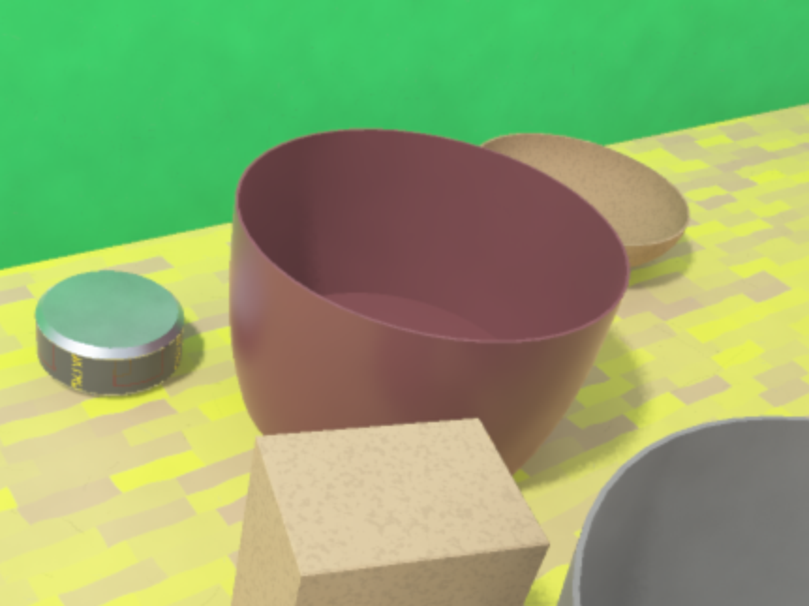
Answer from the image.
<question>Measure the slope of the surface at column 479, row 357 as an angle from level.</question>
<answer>~90 degrees</answer>
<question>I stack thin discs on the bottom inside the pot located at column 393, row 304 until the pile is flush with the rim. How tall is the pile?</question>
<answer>~114 millimeters</answer>
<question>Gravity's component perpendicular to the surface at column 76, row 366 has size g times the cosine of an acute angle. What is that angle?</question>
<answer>~90 degrees</answer>
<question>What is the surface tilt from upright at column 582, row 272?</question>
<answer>~2 degrees</answer>
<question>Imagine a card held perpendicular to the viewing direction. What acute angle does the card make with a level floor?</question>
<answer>~57 degrees</answer>
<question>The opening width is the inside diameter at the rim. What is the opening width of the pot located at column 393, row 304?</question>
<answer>~212 millimeters</answer>
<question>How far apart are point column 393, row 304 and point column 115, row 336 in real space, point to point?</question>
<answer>~202 millimeters</answer>
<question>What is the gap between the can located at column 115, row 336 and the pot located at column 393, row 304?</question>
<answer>~28 millimeters</answer>
